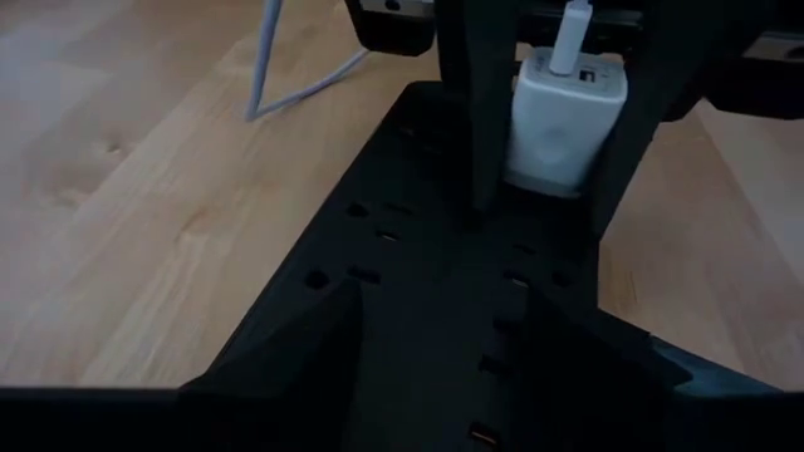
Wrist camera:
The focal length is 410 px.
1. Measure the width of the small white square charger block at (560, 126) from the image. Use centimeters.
around 2.5 cm
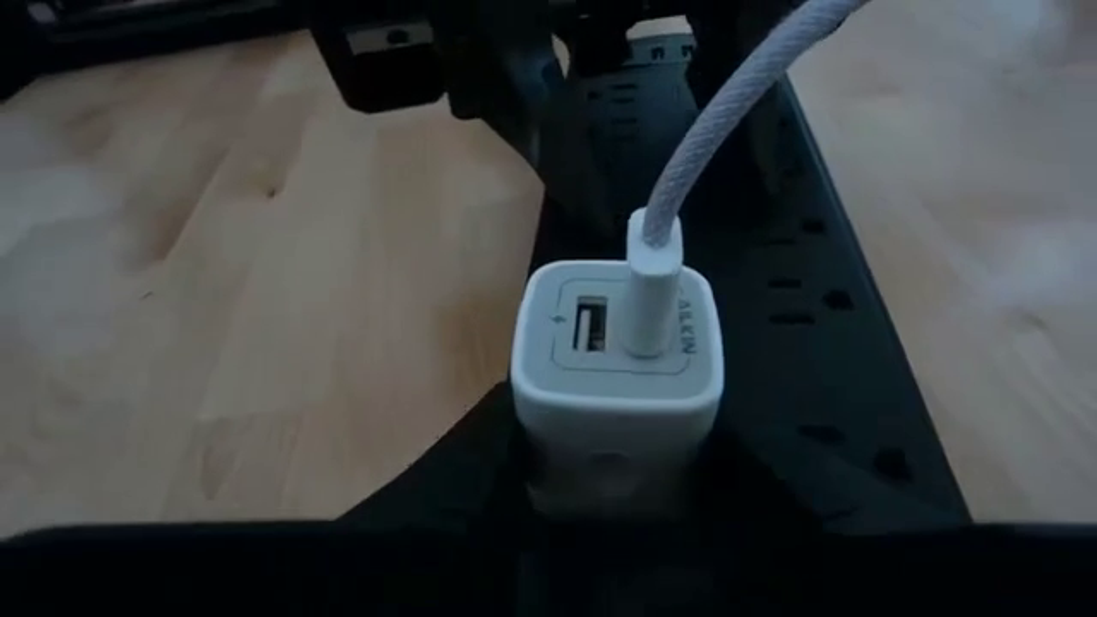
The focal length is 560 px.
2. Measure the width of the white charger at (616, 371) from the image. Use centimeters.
around 3.2 cm
